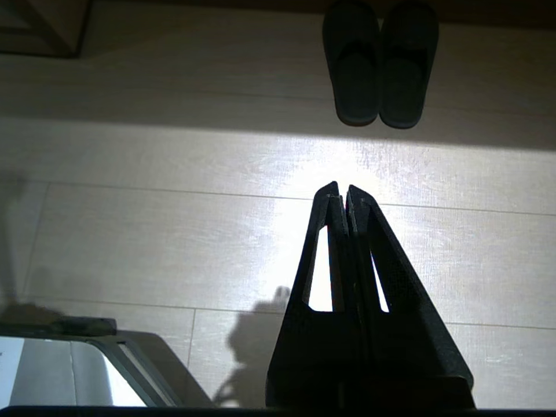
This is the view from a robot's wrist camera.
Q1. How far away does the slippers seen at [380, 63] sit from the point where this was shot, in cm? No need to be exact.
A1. approx. 70 centimetres

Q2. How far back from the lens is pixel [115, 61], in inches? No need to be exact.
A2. approx. 29 inches

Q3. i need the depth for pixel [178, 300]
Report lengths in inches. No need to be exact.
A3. approx. 25 inches

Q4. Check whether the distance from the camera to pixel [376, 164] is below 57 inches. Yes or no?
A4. yes

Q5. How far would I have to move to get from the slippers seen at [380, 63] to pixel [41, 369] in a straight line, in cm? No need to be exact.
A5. approx. 68 centimetres

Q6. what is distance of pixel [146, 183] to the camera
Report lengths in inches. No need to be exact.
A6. approx. 27 inches

